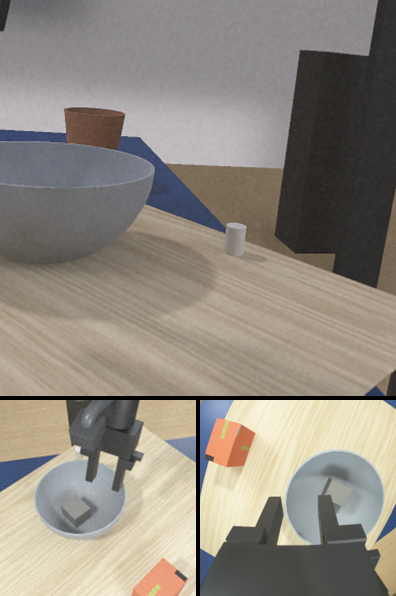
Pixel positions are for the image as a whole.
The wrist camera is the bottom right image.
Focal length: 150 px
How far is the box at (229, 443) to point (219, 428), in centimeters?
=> Roughly 3.4 cm in a straight line.
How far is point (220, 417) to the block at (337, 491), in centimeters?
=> Roughly 29.4 cm in a straight line.
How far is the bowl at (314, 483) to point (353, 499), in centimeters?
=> Roughly 8.5 cm in a straight line.
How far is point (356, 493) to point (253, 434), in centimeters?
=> Roughly 23.4 cm in a straight line.
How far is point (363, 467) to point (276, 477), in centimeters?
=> Roughly 16.4 cm in a straight line.
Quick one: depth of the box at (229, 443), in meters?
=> 0.201 m from the camera.
